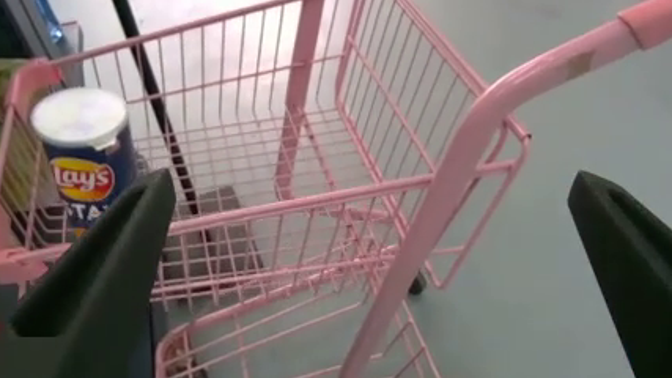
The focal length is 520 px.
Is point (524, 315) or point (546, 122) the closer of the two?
point (524, 315)

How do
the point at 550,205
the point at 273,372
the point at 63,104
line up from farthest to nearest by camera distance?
the point at 550,205
the point at 273,372
the point at 63,104

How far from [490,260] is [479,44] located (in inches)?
42.60

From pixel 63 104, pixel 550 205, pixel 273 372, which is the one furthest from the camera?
pixel 550 205

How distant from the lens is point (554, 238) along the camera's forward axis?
134.6 centimetres

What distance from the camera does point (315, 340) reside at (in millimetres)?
1112

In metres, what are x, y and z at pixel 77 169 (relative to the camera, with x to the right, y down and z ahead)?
(-0.199, -0.015, 0.395)

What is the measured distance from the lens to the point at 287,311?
1.132 metres

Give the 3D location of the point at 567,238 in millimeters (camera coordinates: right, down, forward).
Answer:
(597, 130, 1344)

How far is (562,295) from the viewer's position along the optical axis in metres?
1.237

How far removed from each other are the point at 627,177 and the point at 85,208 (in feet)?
4.972

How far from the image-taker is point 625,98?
175.8 centimetres

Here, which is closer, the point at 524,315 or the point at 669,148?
the point at 524,315

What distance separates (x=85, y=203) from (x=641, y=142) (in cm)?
166.3

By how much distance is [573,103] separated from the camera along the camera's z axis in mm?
1733

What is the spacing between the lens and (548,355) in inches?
45.00

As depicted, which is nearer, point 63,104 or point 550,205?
point 63,104

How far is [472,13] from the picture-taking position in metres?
2.212

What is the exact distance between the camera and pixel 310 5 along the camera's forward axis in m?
0.697

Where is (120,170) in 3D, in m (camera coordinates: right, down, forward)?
(-0.173, -0.014, 0.413)

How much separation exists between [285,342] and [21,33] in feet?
2.466

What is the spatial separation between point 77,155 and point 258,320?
2.668 feet

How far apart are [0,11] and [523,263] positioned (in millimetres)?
1172
